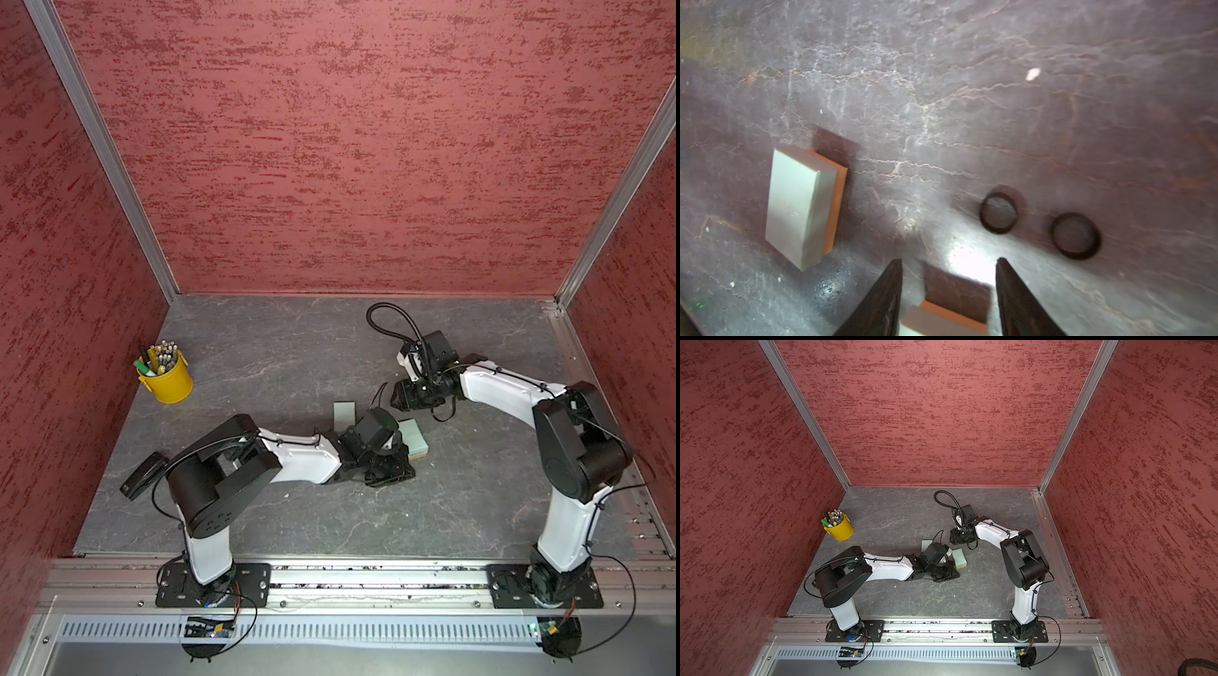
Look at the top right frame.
How far is the smaller mint box @ (x=801, y=203) from the end of the gripper fingers in meters? Number only.
Answer: 0.117
